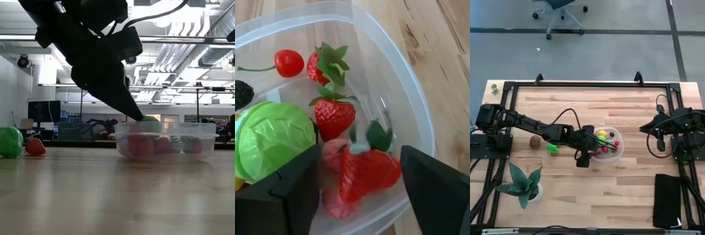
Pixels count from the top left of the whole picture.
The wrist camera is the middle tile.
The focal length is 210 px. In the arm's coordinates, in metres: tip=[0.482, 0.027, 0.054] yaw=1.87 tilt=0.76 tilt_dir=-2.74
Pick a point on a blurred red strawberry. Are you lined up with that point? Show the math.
Blurred red strawberry: pixel (368, 173)
Where the gripper would land, going straight down: (366, 162)
Offset right in the picture ≈ 0.001 m
Offset up in the picture ≈ -0.006 m
Picture right, in the arm's axes = (cos(yaw), sin(yaw)) = (cos(1.87), sin(1.87)) = (-0.295, 0.956)
Picture up, in the arm's axes = (-sin(yaw), cos(yaw)) = (-0.956, -0.295)
Move = offset right * picture right + offset up * picture up = 0.001 * (-0.295, 0.956) + (-0.006) * (-0.956, -0.295) = (0.005, 0.003) m
Target = tip + move = (0.482, 0.027) + (0.005, 0.003) = (0.487, 0.030) m
Length of the move = sqrt(0.005^2 + 0.003^2) = 0.006 m
Lined up (within 0.02 m)? 0.006 < 0.02, so yes
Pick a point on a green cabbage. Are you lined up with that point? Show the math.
Green cabbage: pixel (269, 141)
Where the gripper would land, going straight down: (366, 162)
Offset right in the picture ≈ -0.052 m
Offset up in the picture ≈ 0.009 m
Picture right, in the arm's axes = (cos(yaw), sin(yaw)) = (cos(1.87), sin(1.87)) = (-0.295, 0.956)
Picture up, in the arm's axes = (-sin(yaw), cos(yaw)) = (-0.956, -0.295)
Move = offset right * picture right + offset up * picture up = -0.052 * (-0.295, 0.956) + 0.009 * (-0.956, -0.295) = (0.007, -0.052) m
Target = tip + move = (0.482, 0.027) + (0.007, -0.052) = (0.489, -0.025) m
Length of the move = sqrt(0.007^2 + (-0.052)^2) = 0.052 m
Lined up (within 0.02 m)? 0.052 >= 0.02, so no
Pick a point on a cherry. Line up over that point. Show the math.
Cherry: pixel (289, 62)
Where the gripper would land, going straight down: (366, 162)
Offset right in the picture ≈ -0.063 m
Offset up in the picture ≈ 0.092 m
Picture right, in the arm's axes = (cos(yaw), sin(yaw)) = (cos(1.87), sin(1.87)) = (-0.295, 0.956)
Picture up, in the arm's axes = (-sin(yaw), cos(yaw)) = (-0.956, -0.295)
Move = offset right * picture right + offset up * picture up = -0.063 * (-0.295, 0.956) + 0.092 * (-0.956, -0.295) = (-0.069, -0.087) m
Target = tip + move = (0.482, 0.027) + (-0.069, -0.087) = (0.413, -0.060) m
Length of the move = sqrt((-0.069)^2 + (-0.087)^2) = 0.111 m
Lined up before moving (within 0.02 m)? 0.111 >= 0.02, so no
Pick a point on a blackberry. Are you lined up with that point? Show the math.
Blackberry: pixel (237, 94)
Where the gripper would land, going straight down: (366, 162)
Offset right in the picture ≈ -0.105 m
Offset up in the picture ≈ 0.063 m
Picture right, in the arm's axes = (cos(yaw), sin(yaw)) = (cos(1.87), sin(1.87)) = (-0.295, 0.956)
Picture up, in the arm's axes = (-sin(yaw), cos(yaw)) = (-0.956, -0.295)
Move = offset right * picture right + offset up * picture up = -0.105 * (-0.295, 0.956) + 0.063 * (-0.956, -0.295) = (-0.029, -0.119) m
Target = tip + move = (0.482, 0.027) + (-0.029, -0.119) = (0.453, -0.092) m
Length of the move = sqrt((-0.029)^2 + (-0.119)^2) = 0.122 m
Lined up (within 0.02 m)? 0.122 >= 0.02, so no
